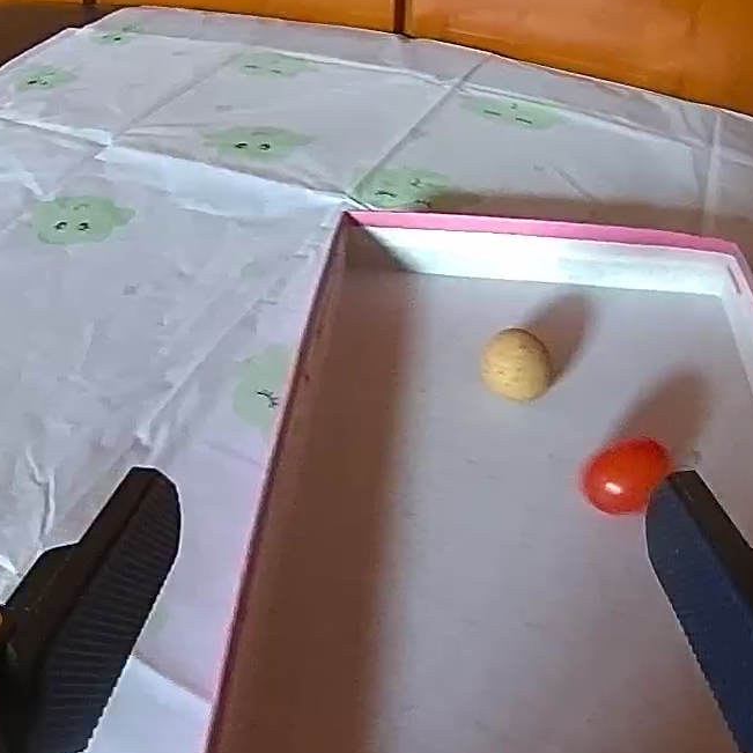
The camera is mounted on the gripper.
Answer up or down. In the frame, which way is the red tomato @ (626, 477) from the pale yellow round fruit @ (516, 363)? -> down
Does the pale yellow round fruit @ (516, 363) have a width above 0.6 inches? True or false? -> true
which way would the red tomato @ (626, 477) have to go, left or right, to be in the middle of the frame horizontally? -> left
